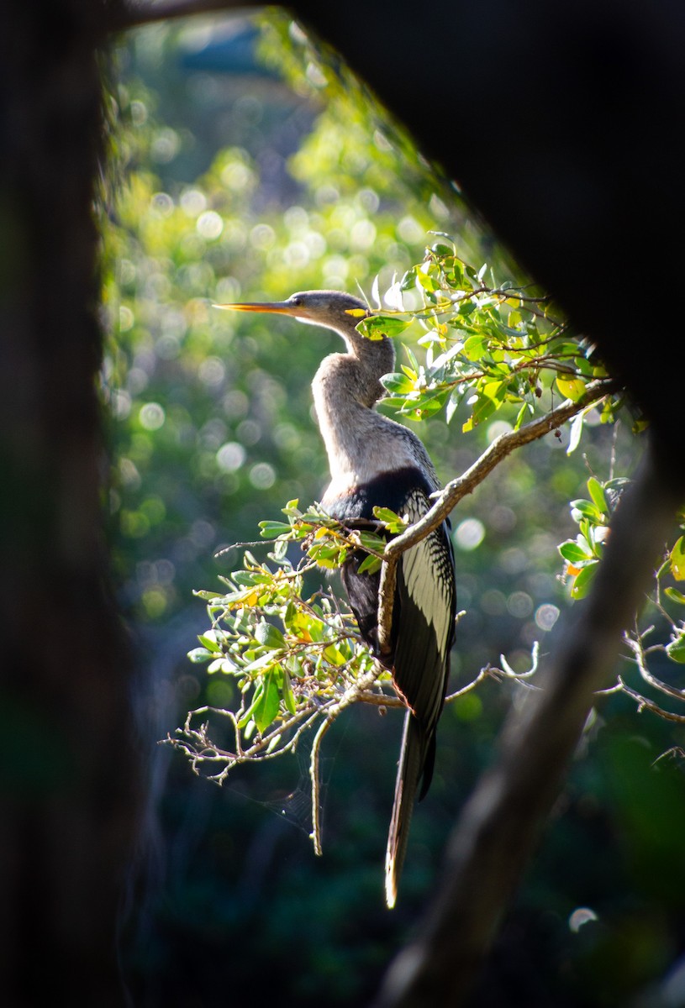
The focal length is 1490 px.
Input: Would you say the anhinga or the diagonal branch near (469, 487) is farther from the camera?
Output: The more distant is the anhinga.
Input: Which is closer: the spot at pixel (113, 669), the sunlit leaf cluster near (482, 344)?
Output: The spot at pixel (113, 669).
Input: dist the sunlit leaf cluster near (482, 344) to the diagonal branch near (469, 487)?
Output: It comes to 0.134m.
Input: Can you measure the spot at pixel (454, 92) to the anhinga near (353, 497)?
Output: Close to 0.911m.
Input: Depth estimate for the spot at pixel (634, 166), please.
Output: 0.835m or so.
